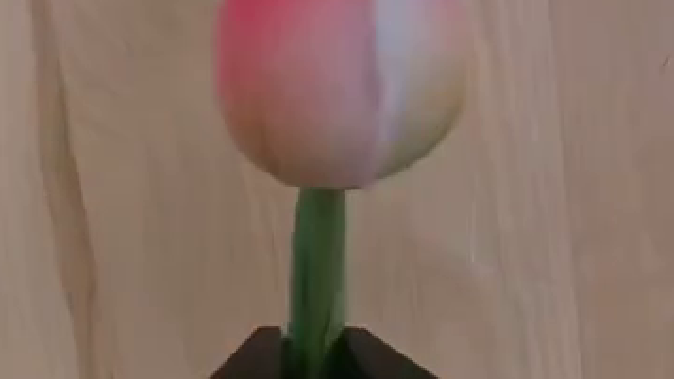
Give me the range from the camera to point (x=433, y=325). 7.2 inches
What depth does the camera see point (x=129, y=91) at? 6.6 inches
Note to self: check how much farther point (x=101, y=336) is from the camera than point (x=229, y=374). 3.5 inches
